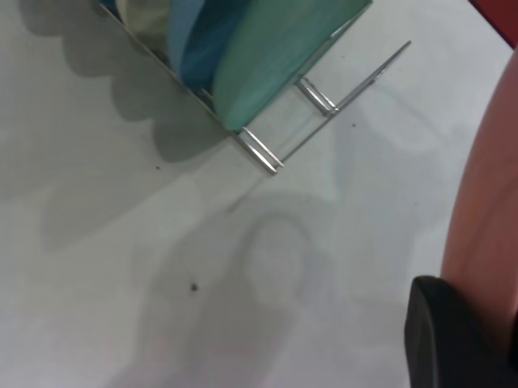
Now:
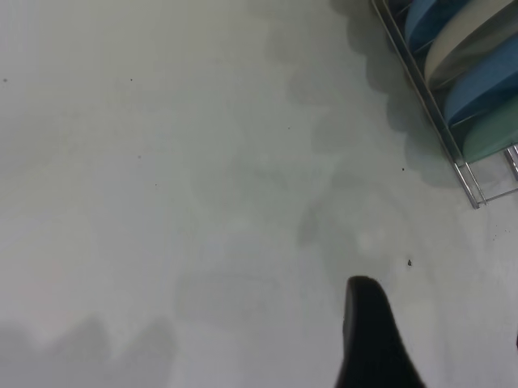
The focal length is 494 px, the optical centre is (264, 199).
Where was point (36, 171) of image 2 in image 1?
out of view
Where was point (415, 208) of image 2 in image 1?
[188, 211]
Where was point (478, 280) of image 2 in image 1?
[299, 262]
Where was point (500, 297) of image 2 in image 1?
[333, 269]
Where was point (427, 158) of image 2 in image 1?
[191, 138]
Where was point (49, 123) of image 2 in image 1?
out of view
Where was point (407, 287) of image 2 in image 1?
[199, 321]
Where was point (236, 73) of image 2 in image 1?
out of view
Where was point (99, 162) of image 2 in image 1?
out of view
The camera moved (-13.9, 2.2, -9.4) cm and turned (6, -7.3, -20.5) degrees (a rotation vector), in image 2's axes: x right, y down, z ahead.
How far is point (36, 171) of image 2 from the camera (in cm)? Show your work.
Match in image 1: out of view, so can't triangulate
Depth: about 26.5 cm
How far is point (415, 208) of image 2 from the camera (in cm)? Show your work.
Match in image 1: (188, 211)
Lens distortion: small
With the camera's turn undone = (188, 211) rotated by (-6, 7.3, 20.5) degrees = (241, 245)
Disparity in x = 241 - 415 = -174 px
Pixels from centre = 241 - 264 = -23 px
Depth = (focal length * move right - pixels from centre * move ahead) / disparity = (494 * (-13.9) - (-23) * (-9.4)) / (-174) = (-6866.6 - 216.2) / (-174) = -7082.8 / (-174) = 40.7 cm
